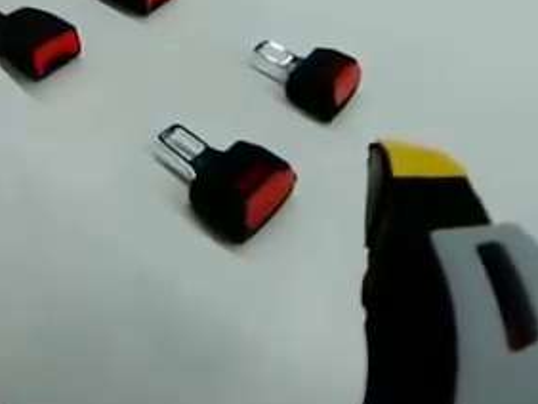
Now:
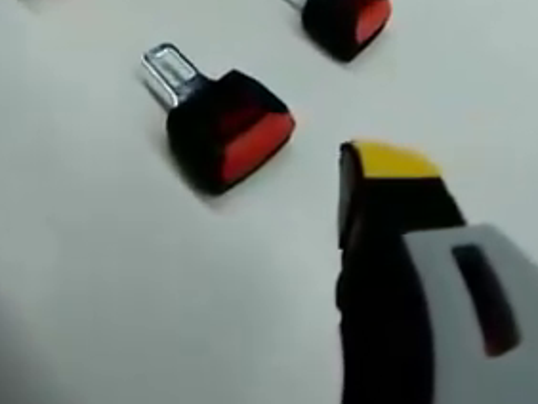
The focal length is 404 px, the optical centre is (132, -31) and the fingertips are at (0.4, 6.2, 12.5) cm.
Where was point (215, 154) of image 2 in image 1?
[239, 207]
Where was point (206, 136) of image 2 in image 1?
[228, 196]
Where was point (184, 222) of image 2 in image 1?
[215, 269]
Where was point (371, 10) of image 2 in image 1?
[344, 76]
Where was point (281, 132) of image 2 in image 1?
[286, 186]
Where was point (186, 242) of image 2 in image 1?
[218, 287]
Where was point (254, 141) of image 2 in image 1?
[266, 195]
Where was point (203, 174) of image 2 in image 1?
[225, 228]
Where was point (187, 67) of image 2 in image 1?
[197, 143]
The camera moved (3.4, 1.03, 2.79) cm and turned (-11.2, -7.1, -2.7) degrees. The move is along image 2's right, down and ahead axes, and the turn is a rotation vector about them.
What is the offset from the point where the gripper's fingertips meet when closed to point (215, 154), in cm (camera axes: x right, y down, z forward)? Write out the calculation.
Same point in image 1: (239, 207)
Lens distortion: too large to triangulate
Depth ≈ 15.5 cm
Right of the camera ≈ 3.5 cm
Down from the camera ≈ 7.8 cm
Offset = (right, down, depth) − fingertips = (3.5, 7.8, 15.5) − (0.4, 6.2, 12.5) = (3.1, 1.6, 3.0) cm
Would closing now pinch that exact spot? no
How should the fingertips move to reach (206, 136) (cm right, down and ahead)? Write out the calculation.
Same point in image 1: (228, 196)
Lens distortion: too large to triangulate
Depth ≈ 16.1 cm
Right of the camera ≈ 3.2 cm
Down from the camera ≈ 7.2 cm
Offset = (right, down, depth) − fingertips = (3.2, 7.2, 16.1) − (0.4, 6.2, 12.5) = (2.8, 1.0, 3.6) cm
Would closing now pinch that exact spot? no
